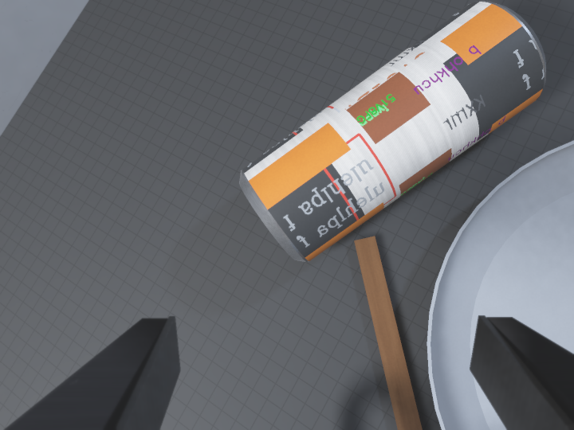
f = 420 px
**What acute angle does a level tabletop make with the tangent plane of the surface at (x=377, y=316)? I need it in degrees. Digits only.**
0

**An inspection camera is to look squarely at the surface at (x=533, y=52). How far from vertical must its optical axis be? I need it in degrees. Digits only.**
34

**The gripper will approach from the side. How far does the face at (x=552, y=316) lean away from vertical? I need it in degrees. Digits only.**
90

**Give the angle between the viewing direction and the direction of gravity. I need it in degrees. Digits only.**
18

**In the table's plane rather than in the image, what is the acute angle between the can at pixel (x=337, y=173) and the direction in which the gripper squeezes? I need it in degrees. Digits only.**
34

